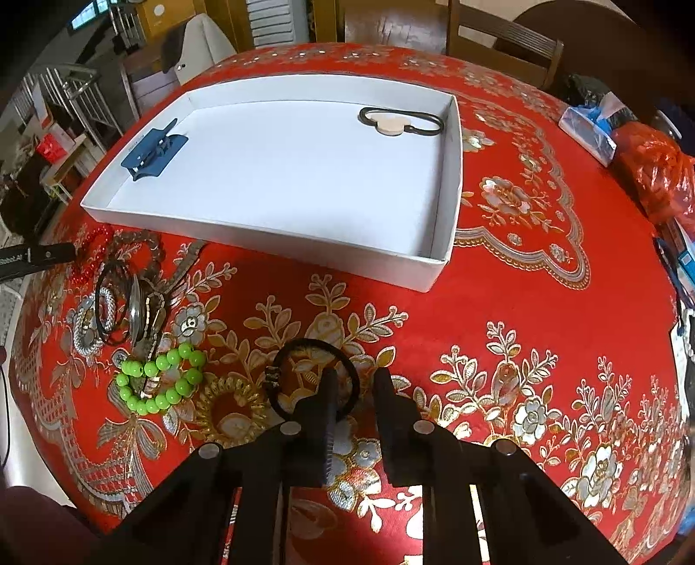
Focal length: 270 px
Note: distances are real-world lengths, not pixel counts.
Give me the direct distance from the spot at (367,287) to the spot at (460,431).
9.2 cm
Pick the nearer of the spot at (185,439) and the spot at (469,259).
the spot at (185,439)
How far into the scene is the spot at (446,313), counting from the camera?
14.0 cm
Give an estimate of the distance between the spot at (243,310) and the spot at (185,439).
8.2 cm
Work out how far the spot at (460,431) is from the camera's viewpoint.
11.8 cm
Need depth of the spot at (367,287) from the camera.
14.6 cm
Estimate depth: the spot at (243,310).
14.2 cm
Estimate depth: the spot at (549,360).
12.9 cm
